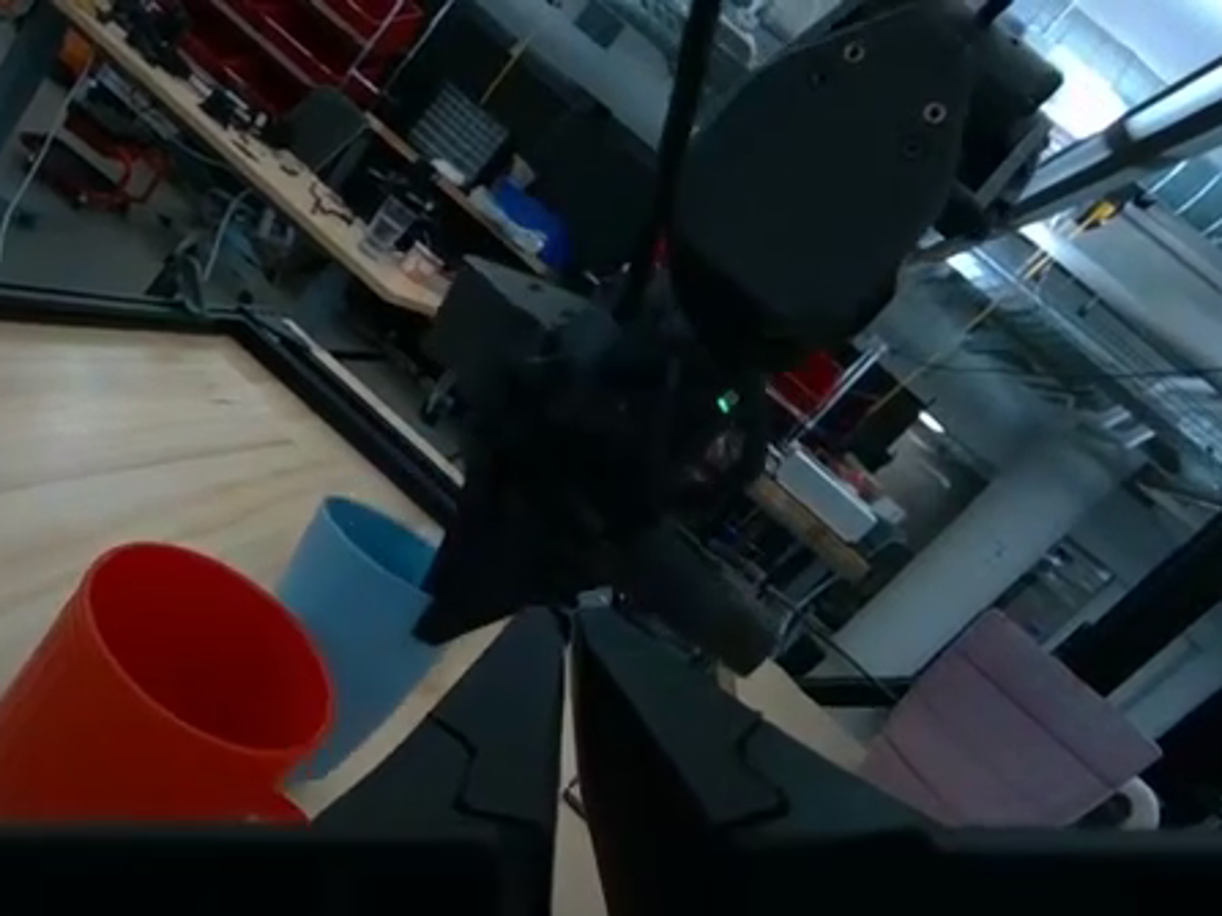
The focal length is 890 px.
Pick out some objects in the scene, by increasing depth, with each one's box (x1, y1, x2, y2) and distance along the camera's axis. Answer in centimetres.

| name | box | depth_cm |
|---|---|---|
| light blue cup | [276, 498, 440, 779] | 33.0 |
| wooden desk | [52, 0, 446, 317] | 223.6 |
| clear drinking glass | [361, 197, 416, 260] | 230.6 |
| wooden desk | [746, 476, 872, 582] | 240.5 |

